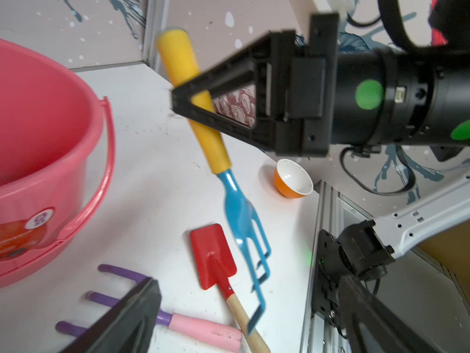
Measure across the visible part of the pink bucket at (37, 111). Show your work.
Real size ≈ 22.7 cm
Opposite edges: (43, 56), (43, 266)
Size in the image = 266 - 56 = 210 px
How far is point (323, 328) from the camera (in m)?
0.360
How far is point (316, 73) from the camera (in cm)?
9.4
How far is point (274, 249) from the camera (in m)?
0.424
